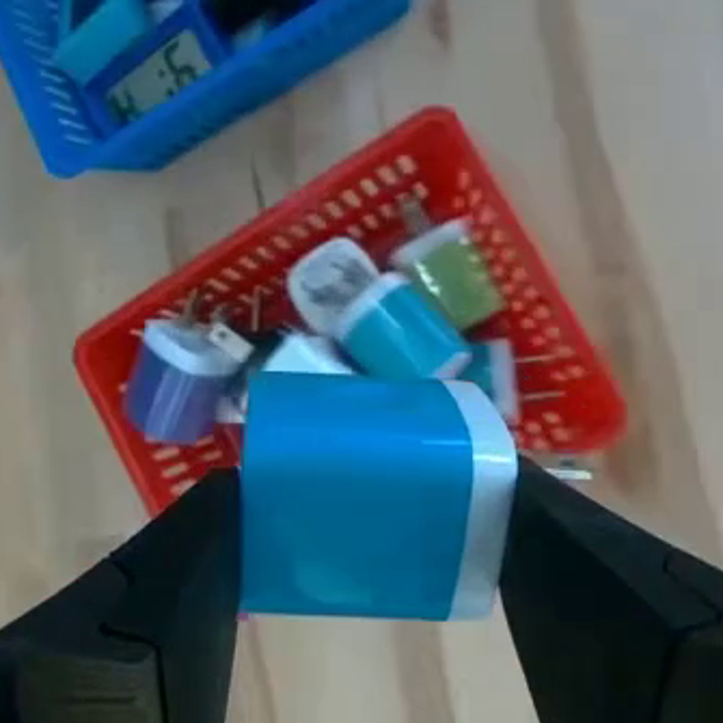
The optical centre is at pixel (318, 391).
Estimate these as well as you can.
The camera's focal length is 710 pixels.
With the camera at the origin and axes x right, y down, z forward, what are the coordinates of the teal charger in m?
(0.007, 0.016, 0.097)
